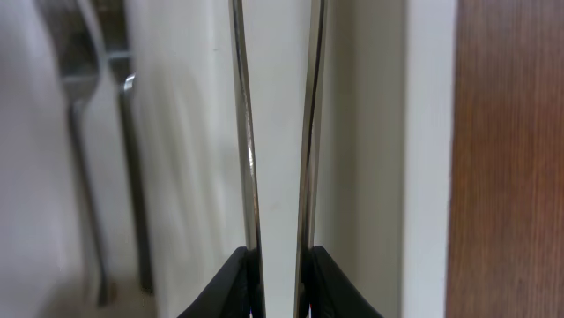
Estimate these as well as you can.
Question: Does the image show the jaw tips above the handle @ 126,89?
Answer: no

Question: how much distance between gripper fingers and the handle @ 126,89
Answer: 12.8 cm

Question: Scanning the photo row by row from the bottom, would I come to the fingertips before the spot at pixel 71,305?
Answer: no

